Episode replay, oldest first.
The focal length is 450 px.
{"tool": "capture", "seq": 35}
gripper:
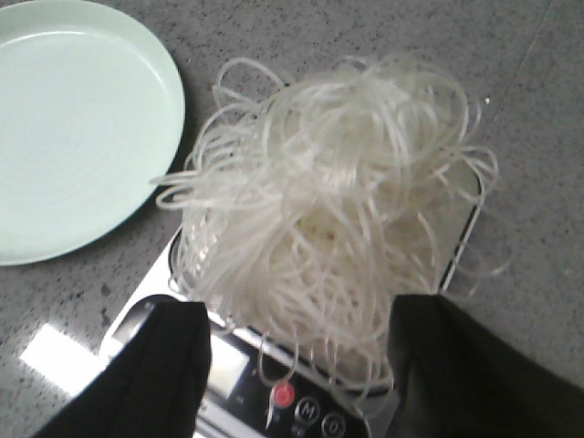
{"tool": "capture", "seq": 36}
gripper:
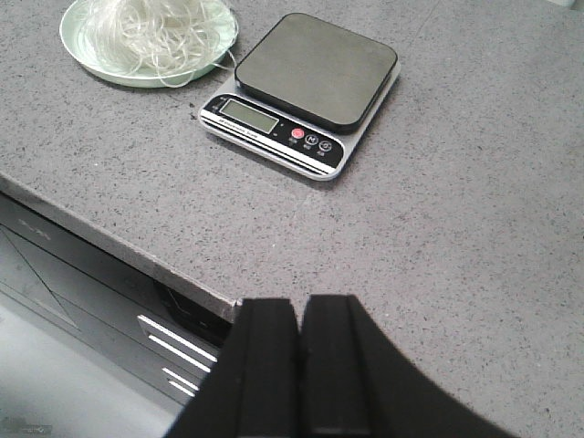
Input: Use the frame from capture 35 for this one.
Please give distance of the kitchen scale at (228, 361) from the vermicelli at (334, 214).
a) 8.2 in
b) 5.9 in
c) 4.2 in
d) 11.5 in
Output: c
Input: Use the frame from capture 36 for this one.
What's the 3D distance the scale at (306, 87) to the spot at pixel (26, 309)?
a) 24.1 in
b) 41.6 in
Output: b
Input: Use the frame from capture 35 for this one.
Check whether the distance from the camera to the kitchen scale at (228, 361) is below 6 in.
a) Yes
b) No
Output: b
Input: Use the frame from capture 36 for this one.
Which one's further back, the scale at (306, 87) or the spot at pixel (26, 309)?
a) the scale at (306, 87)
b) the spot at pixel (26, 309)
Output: b
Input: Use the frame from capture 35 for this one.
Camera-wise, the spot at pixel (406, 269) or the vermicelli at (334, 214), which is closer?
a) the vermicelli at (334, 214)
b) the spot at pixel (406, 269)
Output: a
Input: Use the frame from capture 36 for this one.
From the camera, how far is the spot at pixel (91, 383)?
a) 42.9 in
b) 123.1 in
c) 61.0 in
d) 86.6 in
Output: a
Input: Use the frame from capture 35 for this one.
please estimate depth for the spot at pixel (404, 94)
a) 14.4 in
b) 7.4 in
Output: b
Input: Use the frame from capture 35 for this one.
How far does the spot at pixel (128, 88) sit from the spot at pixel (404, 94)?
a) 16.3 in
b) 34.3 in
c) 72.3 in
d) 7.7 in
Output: d
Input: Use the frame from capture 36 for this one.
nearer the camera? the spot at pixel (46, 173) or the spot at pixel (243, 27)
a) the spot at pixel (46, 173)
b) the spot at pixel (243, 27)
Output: a
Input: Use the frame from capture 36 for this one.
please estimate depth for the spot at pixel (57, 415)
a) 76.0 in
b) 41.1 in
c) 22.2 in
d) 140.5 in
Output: b
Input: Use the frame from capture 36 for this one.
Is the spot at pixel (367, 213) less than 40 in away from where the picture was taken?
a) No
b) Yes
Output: b
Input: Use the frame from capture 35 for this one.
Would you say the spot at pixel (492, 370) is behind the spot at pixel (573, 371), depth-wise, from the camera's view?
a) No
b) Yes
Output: a
